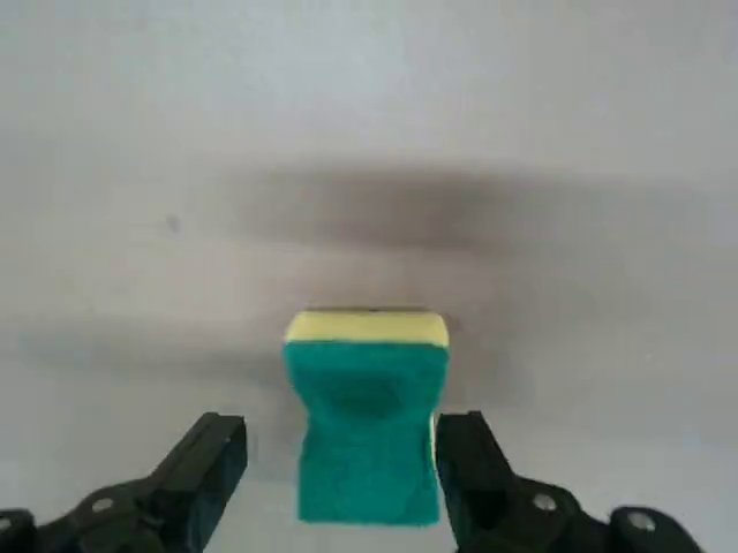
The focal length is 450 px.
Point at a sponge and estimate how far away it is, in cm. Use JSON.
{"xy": [367, 369], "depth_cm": 17.2}
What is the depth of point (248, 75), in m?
0.181
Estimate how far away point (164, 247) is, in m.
0.205
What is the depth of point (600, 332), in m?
0.211
